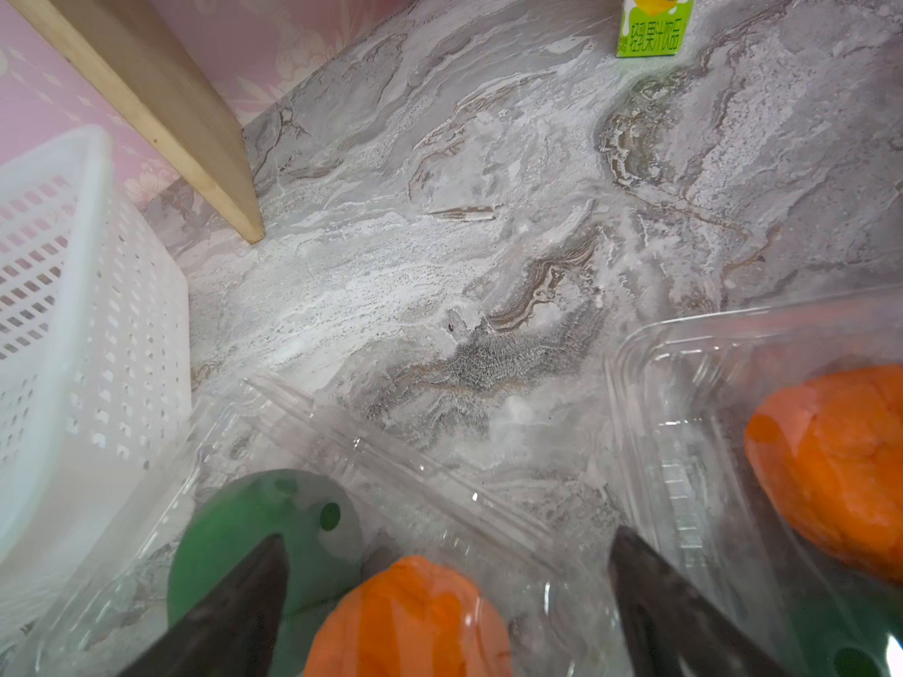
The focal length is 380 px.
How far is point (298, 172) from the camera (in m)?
0.346
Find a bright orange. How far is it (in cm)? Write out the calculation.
Pixel: (870, 447)
Edge pixels: (871, 367), (871, 572)
Size in the image = 572 - 367 = 205 px
Actual size ~ 6.0 cm
Distance = focal length * actual size / size in the image = 380 * 6.0 / 205 = 11.1 cm
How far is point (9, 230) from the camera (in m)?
0.256
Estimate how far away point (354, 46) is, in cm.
43.7
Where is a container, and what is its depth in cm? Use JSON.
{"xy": [693, 372], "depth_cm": 18.0}
